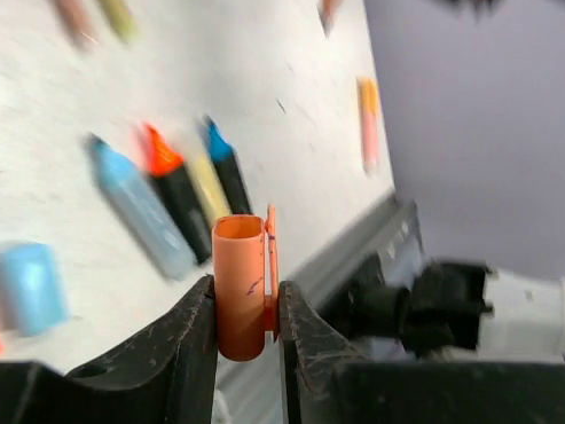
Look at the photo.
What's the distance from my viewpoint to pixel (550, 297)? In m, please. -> 0.408 m.
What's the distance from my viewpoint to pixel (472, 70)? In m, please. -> 0.641 m.
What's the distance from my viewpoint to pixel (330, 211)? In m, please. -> 0.501 m.
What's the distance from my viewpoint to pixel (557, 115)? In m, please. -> 0.612 m.
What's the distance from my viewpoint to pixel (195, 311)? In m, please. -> 0.110 m.
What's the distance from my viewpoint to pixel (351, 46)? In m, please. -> 0.578 m.
